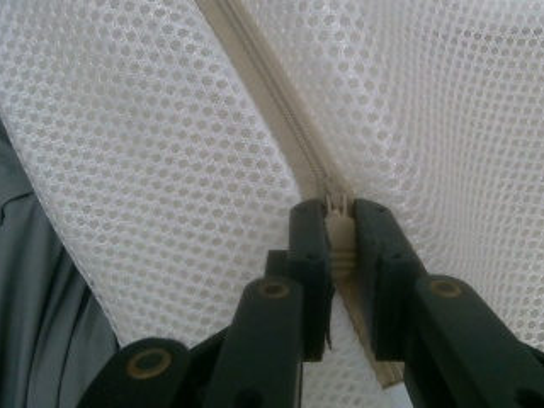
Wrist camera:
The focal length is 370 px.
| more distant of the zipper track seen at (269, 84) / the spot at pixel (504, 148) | the spot at pixel (504, 148) |
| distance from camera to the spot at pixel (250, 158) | 3.6 inches |
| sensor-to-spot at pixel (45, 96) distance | 4.0 inches |
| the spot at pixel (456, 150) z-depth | 4.5 inches |
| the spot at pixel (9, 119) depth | 4.0 inches |
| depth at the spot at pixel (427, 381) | 2.4 inches |
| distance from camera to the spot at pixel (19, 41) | 4.1 inches |
